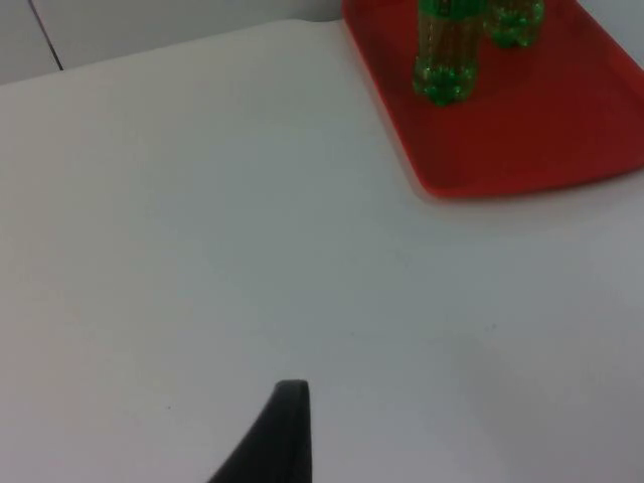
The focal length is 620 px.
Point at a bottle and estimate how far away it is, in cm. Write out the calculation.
Position in the image: (450, 24)
Endpoints: (419, 49), (477, 53)
Size in pixels = √((477 - 419)² + (53 - 49)²) = 58 px
Real size ≈ 5.5 cm
Distance = focal length × real size / size in pixels = 620 × 5.5 / 58 = 58.8 cm
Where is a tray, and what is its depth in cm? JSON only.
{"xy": [550, 118], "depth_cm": 59.6}
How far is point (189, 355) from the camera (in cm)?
45.8
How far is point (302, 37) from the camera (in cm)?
72.0
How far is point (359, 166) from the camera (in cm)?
57.5
